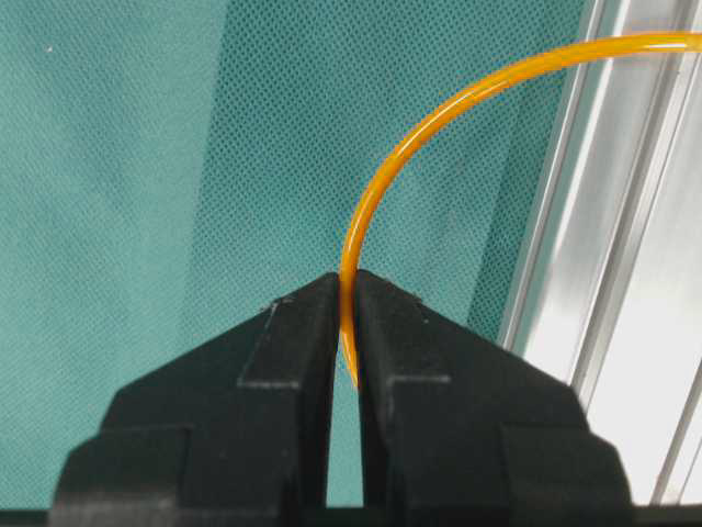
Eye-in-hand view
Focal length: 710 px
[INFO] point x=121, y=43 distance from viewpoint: 18.5 centimetres
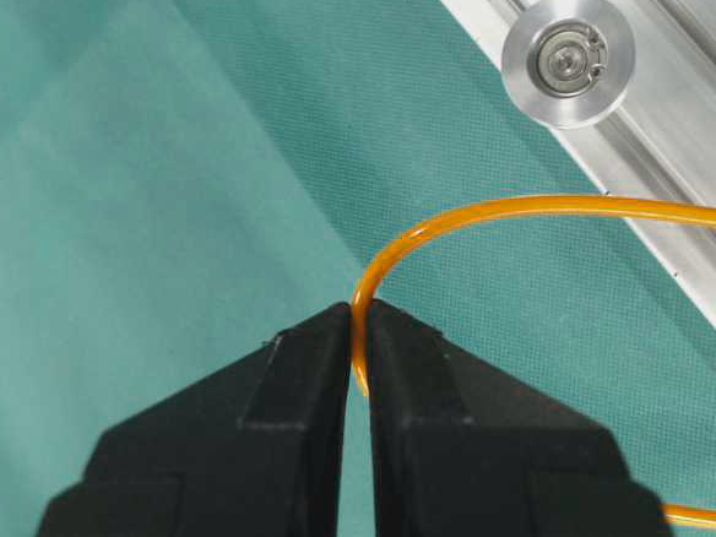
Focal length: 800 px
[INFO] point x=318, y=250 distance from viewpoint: 29.3 centimetres
